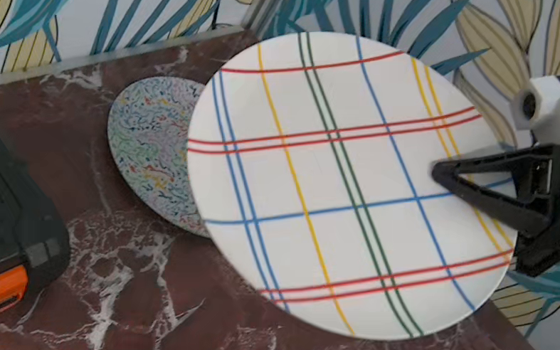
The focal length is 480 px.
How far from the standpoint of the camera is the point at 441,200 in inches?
16.30

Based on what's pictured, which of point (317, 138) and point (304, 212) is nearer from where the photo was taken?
point (304, 212)

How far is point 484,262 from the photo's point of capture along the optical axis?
39.0 cm

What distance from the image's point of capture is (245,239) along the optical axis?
0.351 m

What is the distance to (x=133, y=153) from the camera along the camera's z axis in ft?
1.876

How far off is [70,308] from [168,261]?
0.128m

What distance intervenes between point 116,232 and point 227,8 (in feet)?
1.680

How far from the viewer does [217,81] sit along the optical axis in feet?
1.342

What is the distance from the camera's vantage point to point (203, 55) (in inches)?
31.24

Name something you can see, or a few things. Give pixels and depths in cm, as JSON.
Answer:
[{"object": "speckled multicoloured disc", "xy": [149, 143], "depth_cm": 60.1}]

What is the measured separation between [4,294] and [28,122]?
245 millimetres

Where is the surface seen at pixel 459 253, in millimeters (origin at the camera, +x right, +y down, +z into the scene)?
(123, 57, 390)

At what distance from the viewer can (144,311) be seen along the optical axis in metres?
0.460

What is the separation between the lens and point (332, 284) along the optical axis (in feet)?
1.167

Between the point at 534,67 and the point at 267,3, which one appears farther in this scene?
the point at 267,3

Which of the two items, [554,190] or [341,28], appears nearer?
[554,190]

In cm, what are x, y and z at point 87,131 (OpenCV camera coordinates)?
(-23.5, -5.2, 56.2)

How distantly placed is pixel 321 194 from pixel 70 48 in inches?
17.14
